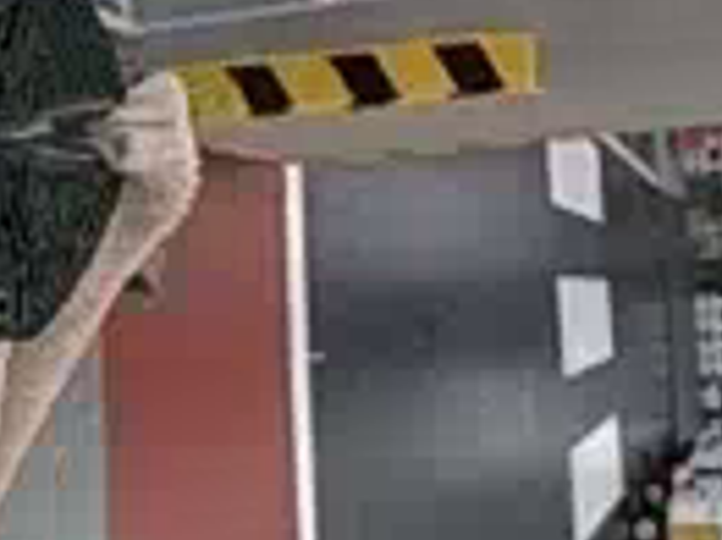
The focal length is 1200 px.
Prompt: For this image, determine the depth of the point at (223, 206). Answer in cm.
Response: 269.6 cm

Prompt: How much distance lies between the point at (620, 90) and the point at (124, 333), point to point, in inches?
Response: 39.9 in

